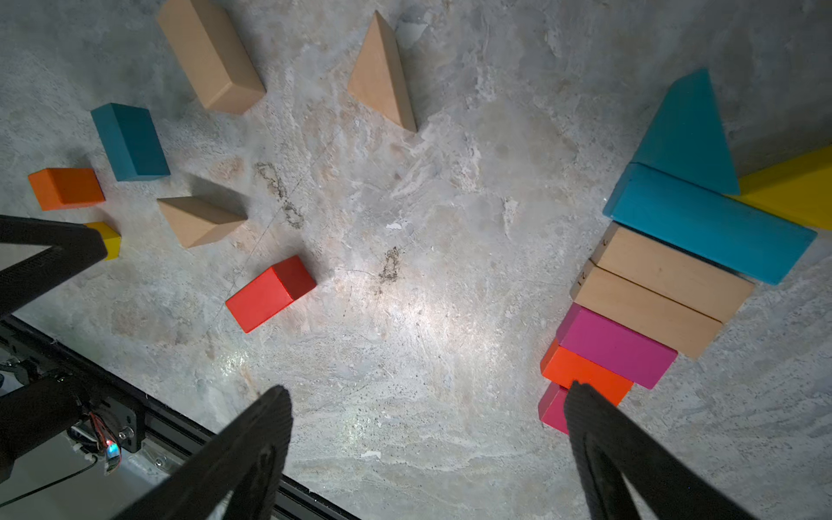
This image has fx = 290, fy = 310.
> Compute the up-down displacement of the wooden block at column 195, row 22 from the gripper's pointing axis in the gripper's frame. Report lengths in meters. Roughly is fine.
0.13 metres up
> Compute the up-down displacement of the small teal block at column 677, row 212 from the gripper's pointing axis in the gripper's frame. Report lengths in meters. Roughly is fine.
0.04 metres up
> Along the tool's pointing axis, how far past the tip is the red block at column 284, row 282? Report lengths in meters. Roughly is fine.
0.12 metres
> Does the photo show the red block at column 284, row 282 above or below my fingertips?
above
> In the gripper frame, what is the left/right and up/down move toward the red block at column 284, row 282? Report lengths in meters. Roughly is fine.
0.10 metres to the left / 0.02 metres down
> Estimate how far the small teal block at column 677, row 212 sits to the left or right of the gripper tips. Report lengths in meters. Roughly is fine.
0.13 metres to the right
